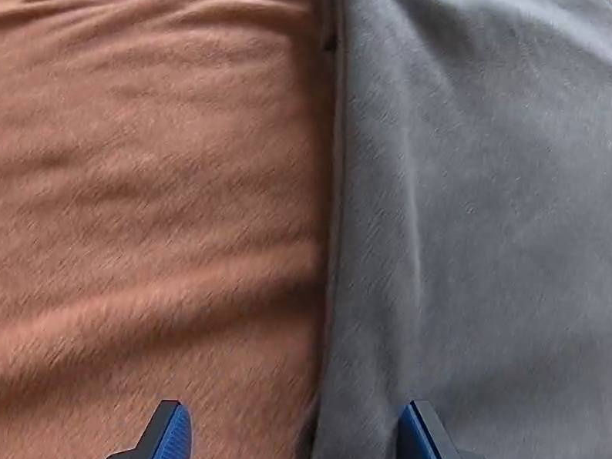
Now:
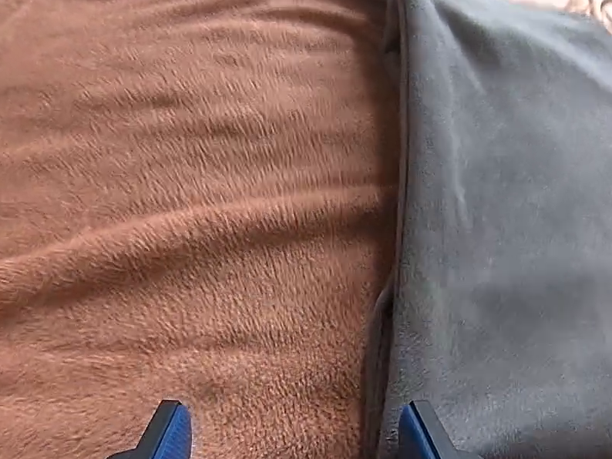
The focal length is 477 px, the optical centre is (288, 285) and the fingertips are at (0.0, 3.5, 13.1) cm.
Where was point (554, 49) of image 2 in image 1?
[543, 20]
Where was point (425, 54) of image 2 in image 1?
[367, 54]
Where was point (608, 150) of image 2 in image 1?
out of view
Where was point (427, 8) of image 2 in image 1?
out of view
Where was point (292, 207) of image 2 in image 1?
[196, 291]
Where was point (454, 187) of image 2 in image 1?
[409, 240]
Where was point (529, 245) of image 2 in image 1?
[513, 305]
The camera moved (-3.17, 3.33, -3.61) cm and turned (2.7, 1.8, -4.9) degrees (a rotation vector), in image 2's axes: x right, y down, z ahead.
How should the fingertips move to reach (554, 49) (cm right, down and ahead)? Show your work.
In image 1: (543, 20)
Lens distortion: too large to triangulate
Estimated depth ≈ 23.5 cm
Right of the camera ≈ 16.5 cm
Down from the camera ≈ -14.6 cm
Offset = (right, down, depth) - fingertips = (16.5, -14.6, 23.5) - (0.0, 3.5, 13.1) = (16.5, -18.1, 10.4) cm
Would closing now pinch that exact spot? no
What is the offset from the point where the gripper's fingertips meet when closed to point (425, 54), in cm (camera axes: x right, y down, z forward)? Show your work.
In image 1: (367, 54)
Lens distortion: too large to triangulate
Estimated depth ≈ 19.2 cm
Right of the camera ≈ 6.2 cm
Down from the camera ≈ -10.5 cm
Offset = (right, down, depth) - fingertips = (6.2, -10.5, 19.2) - (0.0, 3.5, 13.1) = (6.2, -14.0, 6.1) cm
Would closing now pinch that exact spot? no
